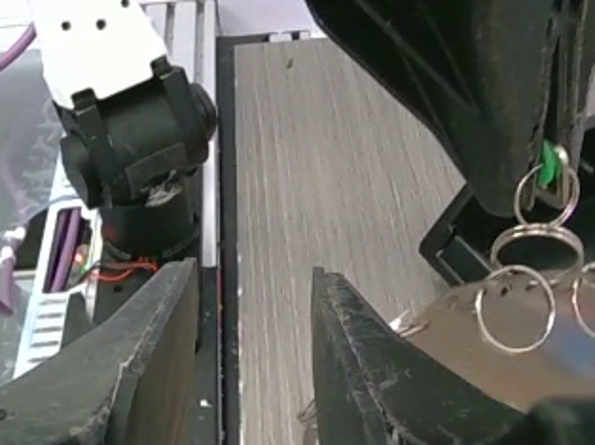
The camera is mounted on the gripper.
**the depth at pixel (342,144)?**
589mm

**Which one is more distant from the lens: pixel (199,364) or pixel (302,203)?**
pixel (302,203)

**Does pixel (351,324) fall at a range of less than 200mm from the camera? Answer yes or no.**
yes

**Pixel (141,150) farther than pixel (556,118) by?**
245mm

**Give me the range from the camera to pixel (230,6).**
737mm

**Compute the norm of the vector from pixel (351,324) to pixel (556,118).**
90mm

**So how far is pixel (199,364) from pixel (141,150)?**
139mm

